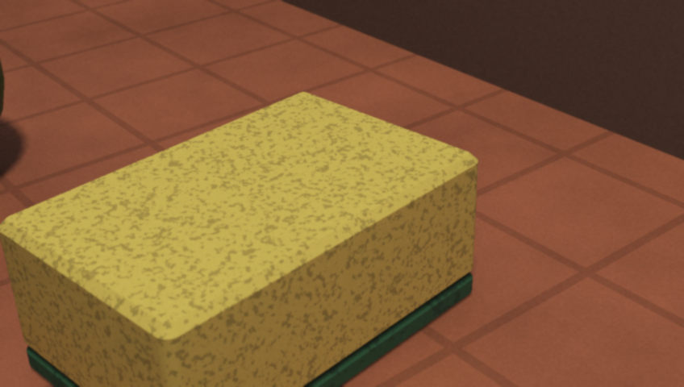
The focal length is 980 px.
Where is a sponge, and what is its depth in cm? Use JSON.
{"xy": [247, 255], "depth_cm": 19.6}
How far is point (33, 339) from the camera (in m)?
0.22
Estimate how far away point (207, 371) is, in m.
0.19
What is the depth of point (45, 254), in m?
0.20
